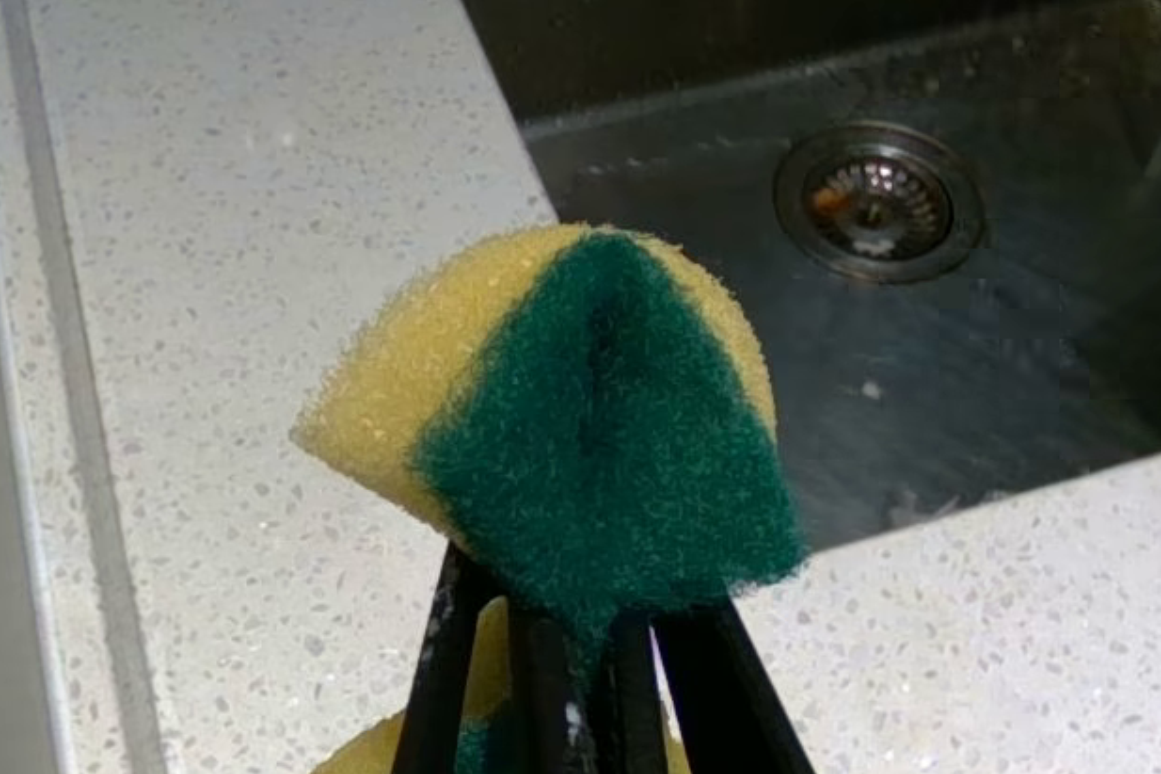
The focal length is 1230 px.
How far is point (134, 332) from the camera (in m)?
0.382
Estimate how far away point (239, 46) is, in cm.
45.0
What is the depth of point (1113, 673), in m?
0.316
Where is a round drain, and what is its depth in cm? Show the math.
Location: (879, 208)
Opposite edges: (776, 202), (979, 202)
Size in the image = 979 − 776 = 203 px
True size ≈ 11.7 cm
Depth = focal length × true size ÷ size in the image = 1230 × 11.7 ÷ 203 = 70.9 cm
